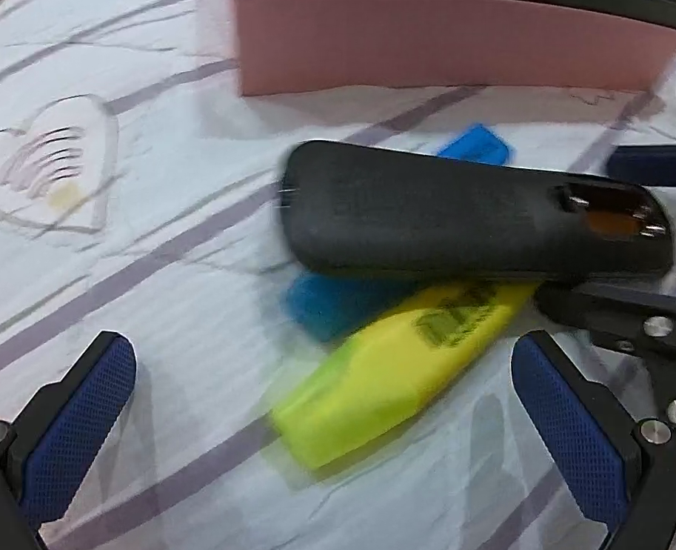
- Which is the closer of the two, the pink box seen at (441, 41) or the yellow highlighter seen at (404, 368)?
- The yellow highlighter
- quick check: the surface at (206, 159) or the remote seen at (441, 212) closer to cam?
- The remote seen at (441, 212)
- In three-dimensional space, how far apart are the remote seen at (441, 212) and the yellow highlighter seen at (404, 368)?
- 0.043 meters
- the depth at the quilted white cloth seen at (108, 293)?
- 0.126 meters
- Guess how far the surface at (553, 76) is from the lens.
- 0.188 meters
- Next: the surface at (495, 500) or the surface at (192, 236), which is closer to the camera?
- The surface at (495, 500)
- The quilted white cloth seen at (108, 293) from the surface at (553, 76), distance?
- 0.211 meters
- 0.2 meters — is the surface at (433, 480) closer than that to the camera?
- Yep
